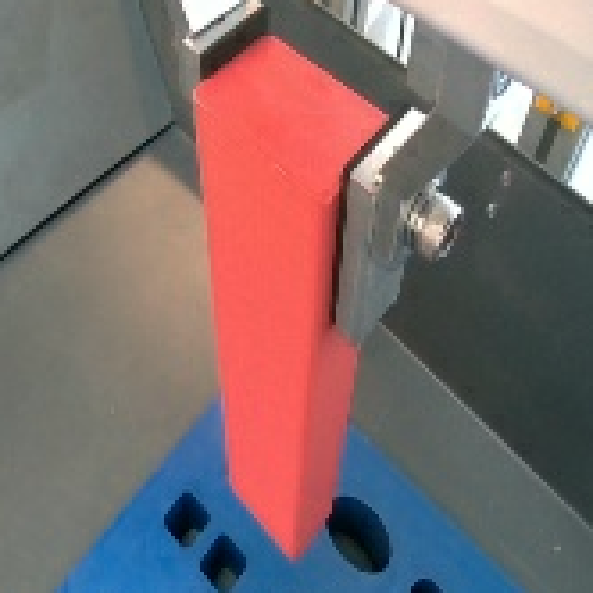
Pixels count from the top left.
<question>Which is closest to the camera between pixel (405, 519) and pixel (80, 412)?
[A] pixel (80, 412)
[B] pixel (405, 519)</question>
<answer>B</answer>
<question>What's the z-distance of pixel (505, 330) from the camera?
[A] 23.8 inches
[B] 16.2 inches</question>
<answer>B</answer>
<question>What distance is pixel (66, 41) from the camera at?
[A] 20.9 inches
[B] 98.2 inches
[C] 212.9 inches
[D] 45.3 inches</question>
<answer>A</answer>
<question>depth of pixel (516, 348)
[A] 33.5 inches
[B] 11.2 inches
[C] 16.1 inches
[D] 23.2 inches</question>
<answer>C</answer>
<question>What depth would a depth sensor at the camera report for pixel (473, 455)?
[A] 154.2 inches
[B] 35.4 inches
[C] 73.9 inches
[D] 17.0 inches</question>
<answer>D</answer>
<question>Between pixel (326, 212) and pixel (473, 455), what's the distance?
[A] 5.6 inches
[B] 8.8 inches
[C] 14.0 inches
[D] 22.2 inches</question>
<answer>C</answer>
<question>Estimate how far from the lens pixel (326, 212) is.
[A] 2.6 inches
[B] 4.6 inches
[C] 1.5 inches</question>
<answer>B</answer>
<question>Not the pixel distance, the real one: how far is pixel (405, 519) from pixel (516, 348)?
[A] 1.5 inches
[B] 3.4 inches
[C] 5.2 inches
[D] 2.2 inches</question>
<answer>C</answer>
